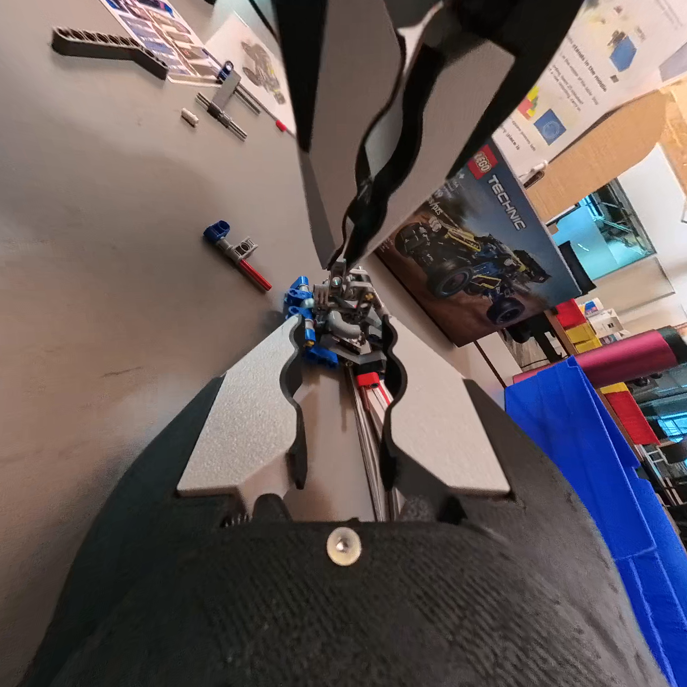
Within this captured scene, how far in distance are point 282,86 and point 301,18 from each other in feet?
1.11

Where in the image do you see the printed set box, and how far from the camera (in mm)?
[484, 251], 299 mm

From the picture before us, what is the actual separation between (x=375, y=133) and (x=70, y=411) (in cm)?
17.8

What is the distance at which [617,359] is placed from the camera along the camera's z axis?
444mm

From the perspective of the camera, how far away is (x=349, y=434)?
0.610 feet

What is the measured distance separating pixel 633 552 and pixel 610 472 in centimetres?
7.0

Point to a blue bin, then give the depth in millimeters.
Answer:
(579,447), 298 millimeters

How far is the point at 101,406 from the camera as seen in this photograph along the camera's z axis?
4.13 inches

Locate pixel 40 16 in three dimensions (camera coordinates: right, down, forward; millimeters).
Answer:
(-160, -173, 153)

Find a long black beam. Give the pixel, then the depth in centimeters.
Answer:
[109,52], 17.2 centimeters

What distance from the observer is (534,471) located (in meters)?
0.07

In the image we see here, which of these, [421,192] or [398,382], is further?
[421,192]

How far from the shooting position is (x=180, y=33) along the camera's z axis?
0.786 feet

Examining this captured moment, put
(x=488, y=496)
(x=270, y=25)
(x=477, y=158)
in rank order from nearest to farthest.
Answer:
(x=488, y=496) < (x=477, y=158) < (x=270, y=25)

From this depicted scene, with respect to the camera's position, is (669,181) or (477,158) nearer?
(477,158)

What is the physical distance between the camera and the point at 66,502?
0.09 meters

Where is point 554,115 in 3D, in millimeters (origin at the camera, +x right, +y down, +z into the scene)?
(240, -260, 331)

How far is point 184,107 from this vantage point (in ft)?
0.67

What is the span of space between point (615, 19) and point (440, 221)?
29.8 centimetres

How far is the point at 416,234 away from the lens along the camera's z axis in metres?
0.30
